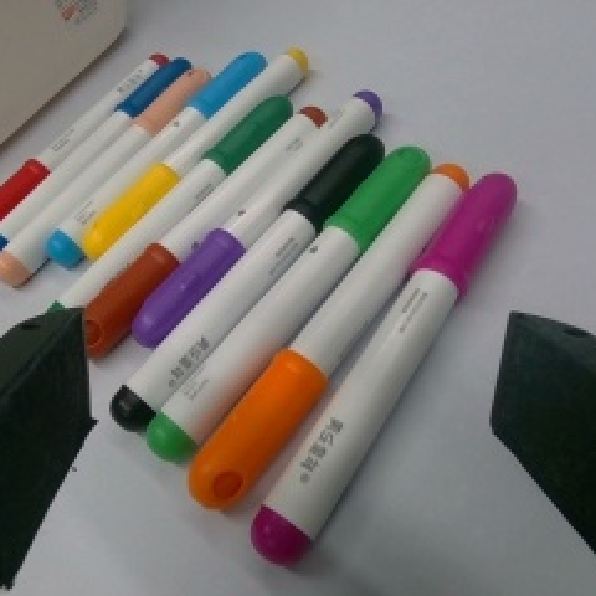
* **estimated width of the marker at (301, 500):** 0.6 inches
